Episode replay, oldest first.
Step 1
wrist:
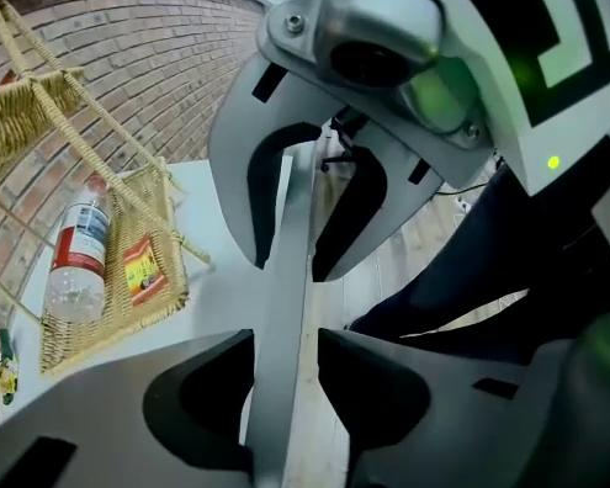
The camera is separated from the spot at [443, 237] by 109.5 cm.
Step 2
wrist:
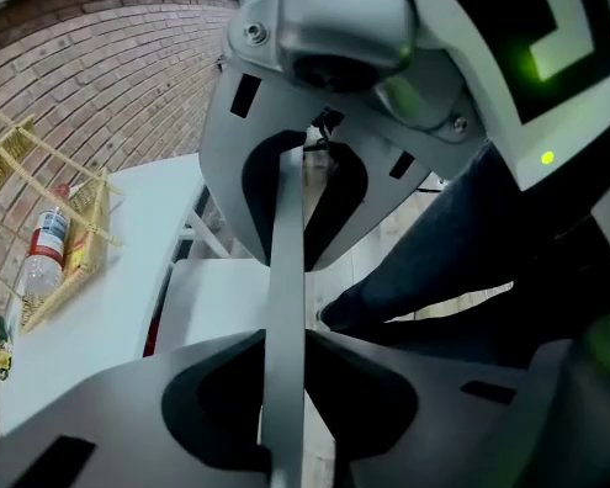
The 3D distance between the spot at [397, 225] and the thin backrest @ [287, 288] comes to 116.2 cm.
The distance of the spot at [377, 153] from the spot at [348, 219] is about 4.2 cm.
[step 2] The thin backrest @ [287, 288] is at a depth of 7.4 cm.
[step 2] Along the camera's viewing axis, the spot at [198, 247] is 102.4 cm out.
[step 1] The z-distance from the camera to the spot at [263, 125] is 8.0 cm.
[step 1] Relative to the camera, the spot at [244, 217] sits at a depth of 11.0 cm.
